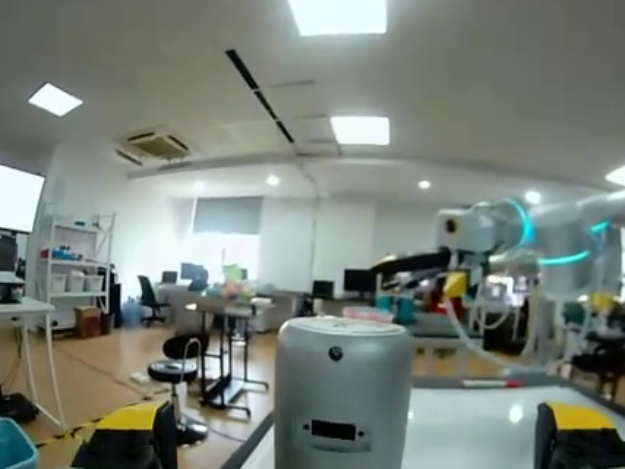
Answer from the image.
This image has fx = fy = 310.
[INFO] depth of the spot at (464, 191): 14.2 feet
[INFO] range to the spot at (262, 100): 9.2 feet
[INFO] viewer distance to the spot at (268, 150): 13.3 feet
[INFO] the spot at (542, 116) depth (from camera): 7.2 feet
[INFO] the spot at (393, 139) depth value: 11.2 feet
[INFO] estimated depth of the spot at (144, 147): 12.3 feet
